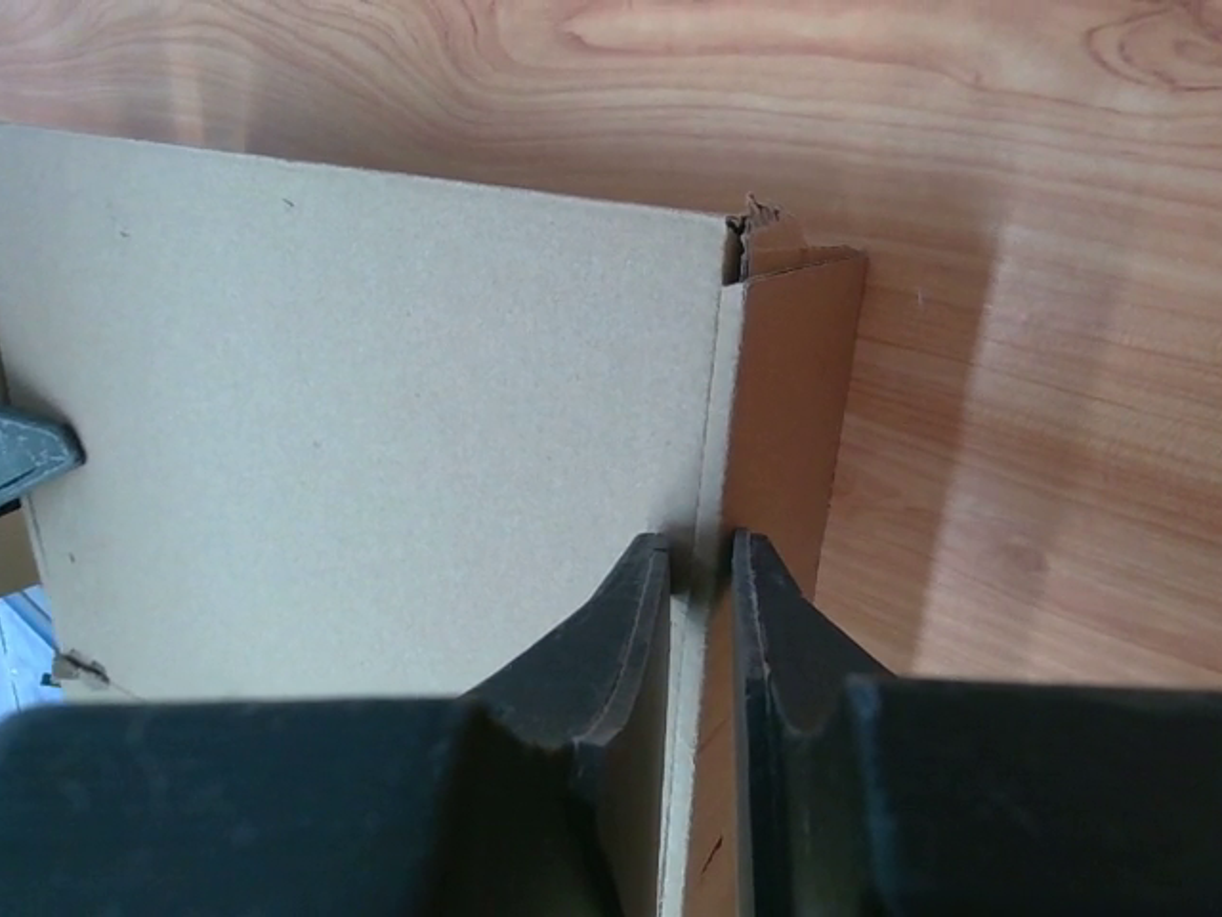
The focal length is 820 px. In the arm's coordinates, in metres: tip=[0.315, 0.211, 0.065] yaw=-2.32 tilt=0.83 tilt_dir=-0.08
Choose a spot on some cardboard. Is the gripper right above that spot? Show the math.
Cardboard: at (401, 381)
Where the gripper would land: (812, 476)
Gap right in the picture ≈ -0.060 m
Gap up in the picture ≈ 0.029 m
Picture right, in the arm's axes = (cos(yaw), sin(yaw)) = (cos(-2.32), sin(-2.32)) = (-0.681, -0.732)
Picture up, in the arm's axes = (-sin(yaw), cos(yaw)) = (0.732, -0.681)
Move = gap right · picture right + gap up · picture up = -0.060 · (-0.681, -0.732) + 0.029 · (0.732, -0.681) = (0.062, 0.024) m
Goal = tip + move = (0.315, 0.211) + (0.062, 0.024) = (0.377, 0.235) m
Length of the move = √(0.062² + 0.024²) = 0.066 m
Lined up (within 0.02 m)? 0.066 ≥ 0.02, so no
